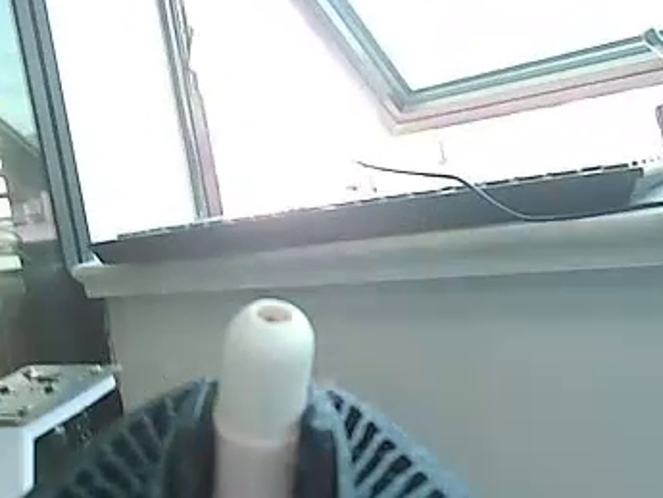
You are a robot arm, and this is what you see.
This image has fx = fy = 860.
Q1. Point (x=362, y=323) from point (x=158, y=58), distance? In millimetres, please. Roughly is fine. Digits only.
A1. 388

Q2. depth from camera for point (x=540, y=39)
In millimetres, please. Roughly is fine. Digits only.
A2. 779

Q3. From where this photo was taken, how far away is point (x=515, y=12)? In millimetres, please. Roughly is fine. Digits only.
A3. 782

Q4. How much deeper does point (x=419, y=24) sit in the image than point (x=594, y=360)? In millimetres, please. Roughly is fine. Digits only.
A4. 354

